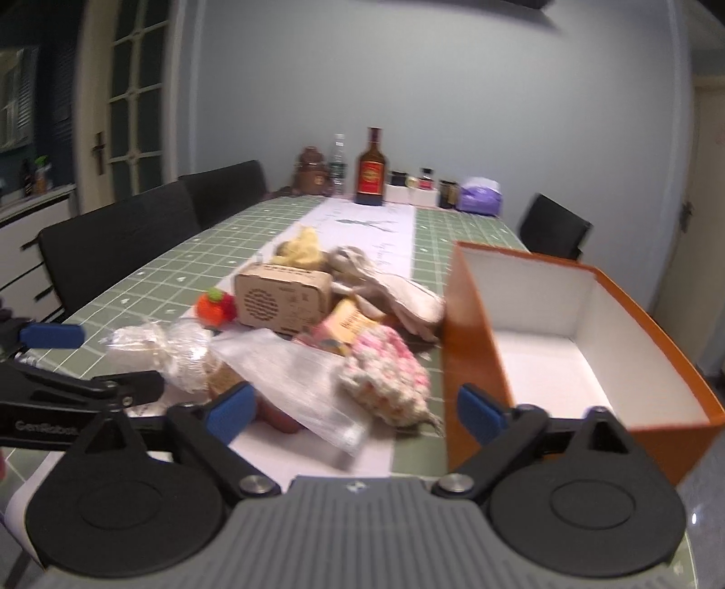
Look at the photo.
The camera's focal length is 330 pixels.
1. Farther one, the point at column 403, row 366 or the orange box located at column 588, row 354?
The orange box located at column 588, row 354 is the farther one.
2. Which is closer: the point at column 118, row 293, the point at column 301, row 79?
Should be the point at column 118, row 293.
3. need distance the point at column 118, row 293 to the orange box located at column 588, row 354
In cm, please.
Best guess: 71.9 centimetres.
4. Compare the depth of the point at column 634, row 211 and the point at column 619, row 374. Which is farther?
The point at column 634, row 211.
5. Say how far the point at column 634, row 211 is from the point at column 526, row 109. In cm, please.
Around 63.0 centimetres.
6. In the actual world, the point at column 619, row 374 is how far from the point at column 301, row 79 in cm?
Around 129.1 centimetres, point to point.
